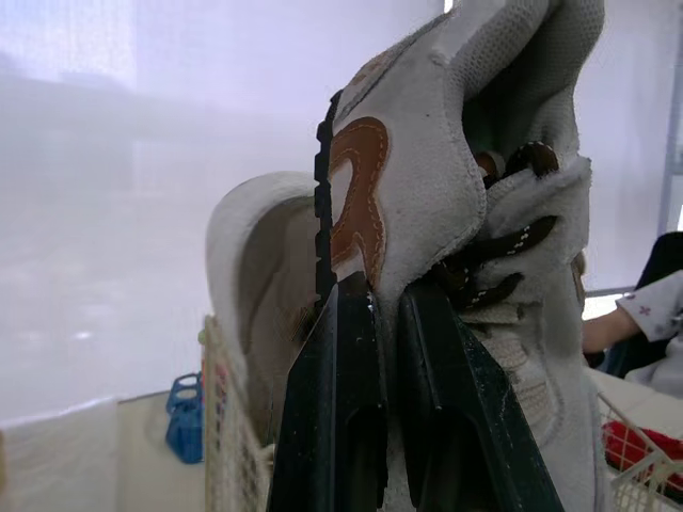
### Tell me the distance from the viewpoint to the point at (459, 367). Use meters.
0.065 m

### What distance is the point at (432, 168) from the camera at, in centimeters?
8.0 cm

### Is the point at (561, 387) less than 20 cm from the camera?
Yes

